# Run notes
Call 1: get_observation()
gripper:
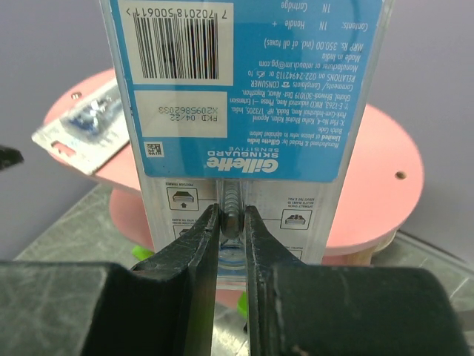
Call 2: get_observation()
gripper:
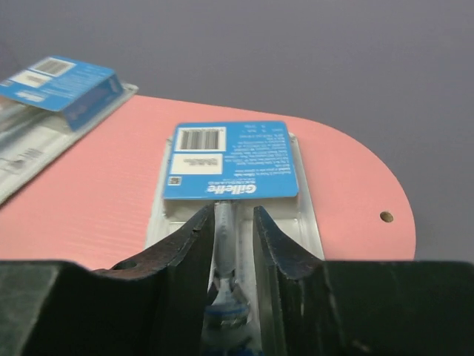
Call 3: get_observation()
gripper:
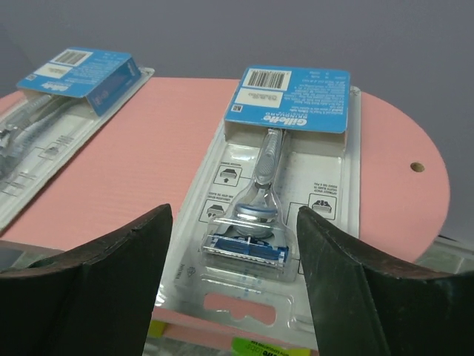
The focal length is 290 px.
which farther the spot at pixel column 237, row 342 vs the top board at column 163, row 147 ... spot at pixel column 237, row 342
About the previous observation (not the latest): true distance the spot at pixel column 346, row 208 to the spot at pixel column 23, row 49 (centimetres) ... 61.3
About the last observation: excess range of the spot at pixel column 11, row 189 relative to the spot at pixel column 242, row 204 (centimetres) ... 4.0
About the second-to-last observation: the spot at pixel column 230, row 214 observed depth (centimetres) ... 16.4
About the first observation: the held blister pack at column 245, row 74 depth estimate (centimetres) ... 9.4
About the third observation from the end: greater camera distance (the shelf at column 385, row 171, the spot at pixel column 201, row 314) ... shelf at column 385, row 171
